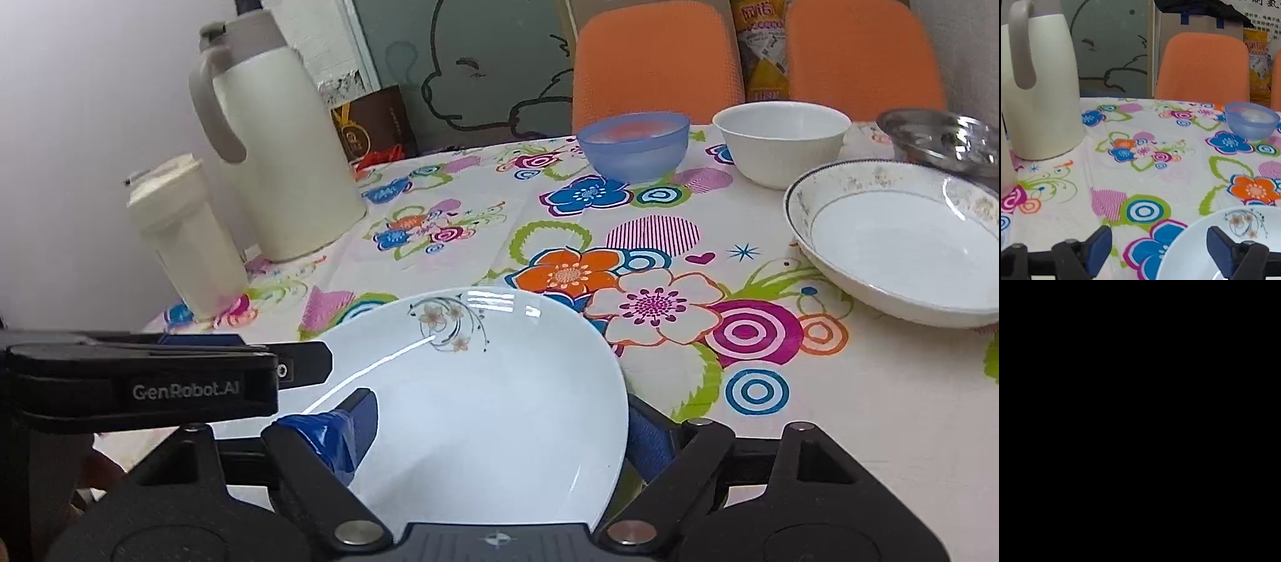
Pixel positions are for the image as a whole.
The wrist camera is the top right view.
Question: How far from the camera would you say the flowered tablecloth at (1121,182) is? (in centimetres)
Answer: 29.9 centimetres

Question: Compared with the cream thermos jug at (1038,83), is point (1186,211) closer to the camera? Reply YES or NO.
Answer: YES

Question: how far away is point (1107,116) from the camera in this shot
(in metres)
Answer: 0.484 metres

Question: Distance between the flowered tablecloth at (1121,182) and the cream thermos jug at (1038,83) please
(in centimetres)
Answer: 17.0 centimetres

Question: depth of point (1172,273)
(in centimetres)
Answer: 15.4 centimetres

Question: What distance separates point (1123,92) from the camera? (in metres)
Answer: 1.603 metres

